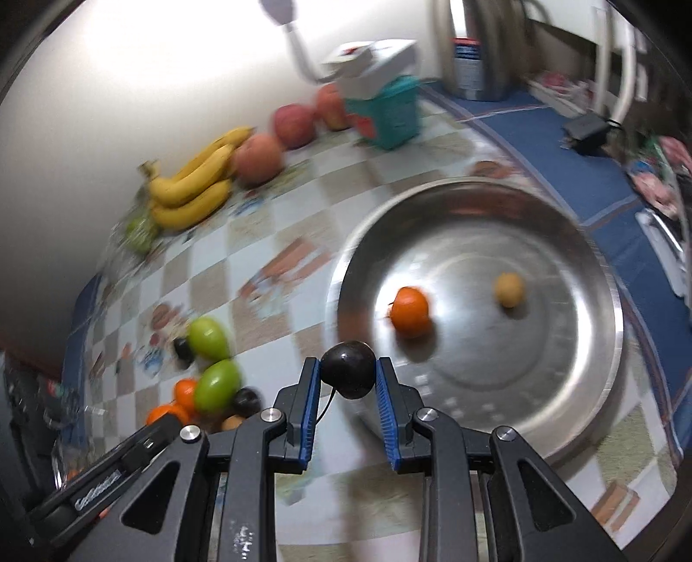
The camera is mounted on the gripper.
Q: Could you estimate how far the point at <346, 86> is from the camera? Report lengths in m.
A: Roughly 0.217 meters.
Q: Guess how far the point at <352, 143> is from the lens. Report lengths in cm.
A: Roughly 32.8 centimeters.
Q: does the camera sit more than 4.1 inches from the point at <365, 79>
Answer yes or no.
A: Yes.
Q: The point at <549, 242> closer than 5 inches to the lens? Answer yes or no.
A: No.
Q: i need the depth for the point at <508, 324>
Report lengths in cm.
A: Roughly 17.7 centimeters.
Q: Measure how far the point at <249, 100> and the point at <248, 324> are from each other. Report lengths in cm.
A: Roughly 38.2 centimeters.
